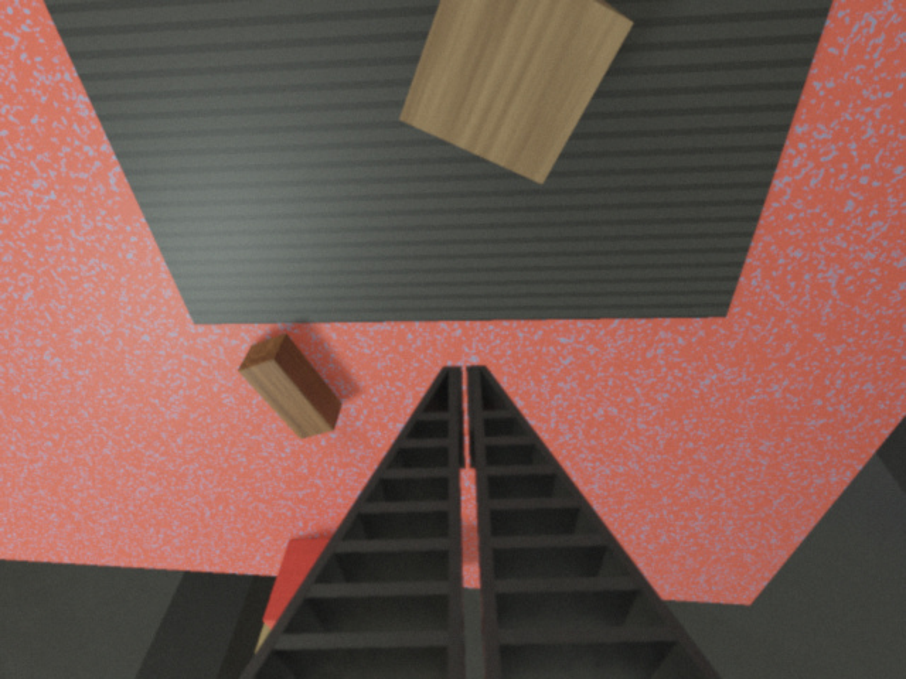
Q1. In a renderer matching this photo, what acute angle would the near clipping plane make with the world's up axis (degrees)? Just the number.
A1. 51

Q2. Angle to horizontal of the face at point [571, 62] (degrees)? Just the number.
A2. 0

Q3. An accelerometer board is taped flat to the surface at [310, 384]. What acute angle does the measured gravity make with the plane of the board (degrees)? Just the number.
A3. 0

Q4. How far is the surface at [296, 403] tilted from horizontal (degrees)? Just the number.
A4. 0

